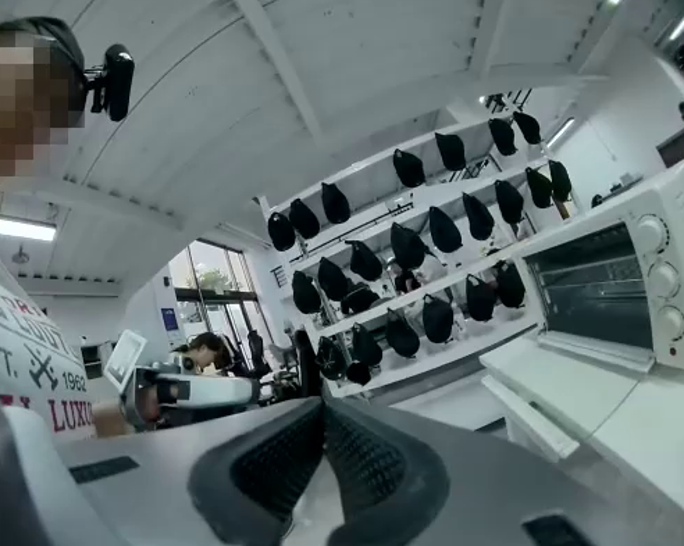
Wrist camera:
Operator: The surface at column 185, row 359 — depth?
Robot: approximately 22 centimetres
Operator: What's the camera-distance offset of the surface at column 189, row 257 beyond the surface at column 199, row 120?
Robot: approximately 349 centimetres
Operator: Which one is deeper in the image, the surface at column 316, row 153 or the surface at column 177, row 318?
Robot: the surface at column 177, row 318
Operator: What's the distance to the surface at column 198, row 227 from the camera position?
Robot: approximately 233 centimetres
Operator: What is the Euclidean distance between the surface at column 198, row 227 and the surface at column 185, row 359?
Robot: approximately 276 centimetres
